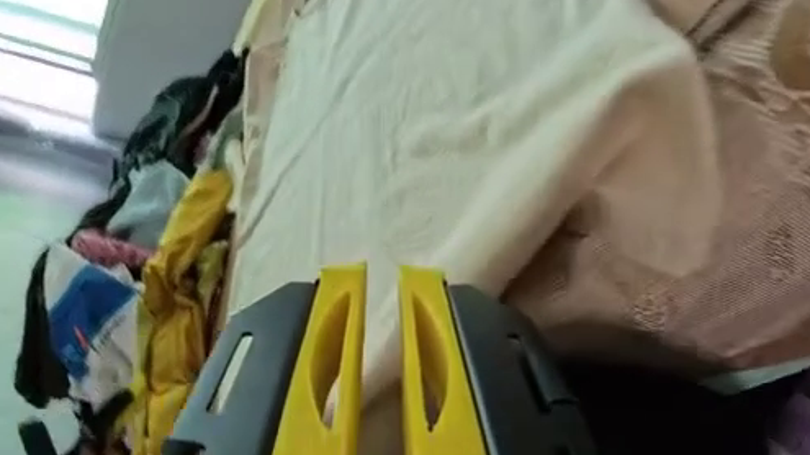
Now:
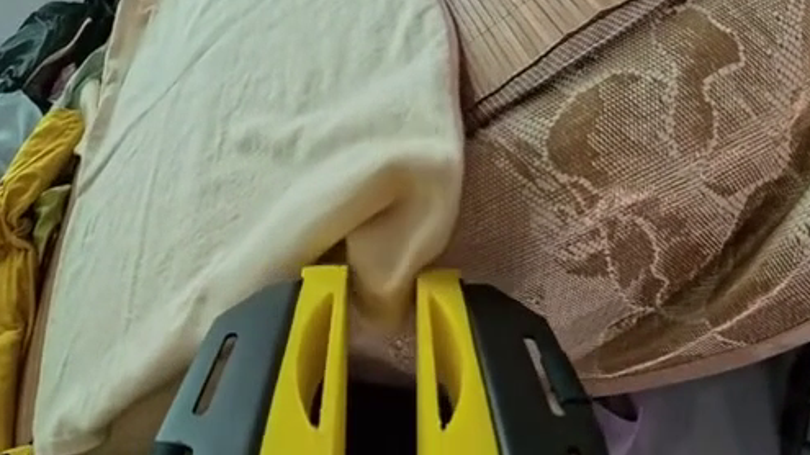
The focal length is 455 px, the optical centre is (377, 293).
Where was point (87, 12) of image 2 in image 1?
[213, 83]
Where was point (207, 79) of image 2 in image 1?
[361, 103]
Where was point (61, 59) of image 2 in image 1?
[197, 129]
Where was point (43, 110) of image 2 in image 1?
[190, 175]
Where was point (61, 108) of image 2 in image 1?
[207, 171]
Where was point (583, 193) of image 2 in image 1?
out of view
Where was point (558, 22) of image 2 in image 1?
out of view
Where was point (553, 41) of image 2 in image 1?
out of view
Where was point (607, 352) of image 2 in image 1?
out of view
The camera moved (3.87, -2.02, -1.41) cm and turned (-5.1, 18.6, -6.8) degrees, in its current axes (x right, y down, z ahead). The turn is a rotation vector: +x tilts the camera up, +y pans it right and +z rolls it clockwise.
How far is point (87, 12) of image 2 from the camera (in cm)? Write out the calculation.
Same point in image 1: (213, 83)
Lens distortion: too large to triangulate
Depth ≈ 88.6 cm
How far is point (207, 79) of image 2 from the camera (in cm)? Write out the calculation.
Same point in image 1: (361, 103)
Lens distortion: too large to triangulate
Depth ≈ 36.5 cm
